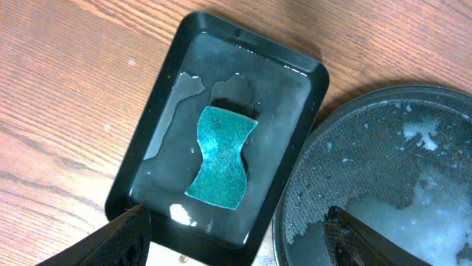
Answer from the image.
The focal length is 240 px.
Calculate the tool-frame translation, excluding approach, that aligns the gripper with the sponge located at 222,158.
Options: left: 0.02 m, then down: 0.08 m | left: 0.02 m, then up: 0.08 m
left: 0.02 m, then down: 0.08 m
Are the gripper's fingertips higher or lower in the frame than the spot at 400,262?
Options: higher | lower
higher
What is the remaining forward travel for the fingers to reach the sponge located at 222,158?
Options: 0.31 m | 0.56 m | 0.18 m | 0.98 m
0.18 m
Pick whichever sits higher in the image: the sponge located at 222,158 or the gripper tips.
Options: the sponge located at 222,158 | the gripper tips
the sponge located at 222,158
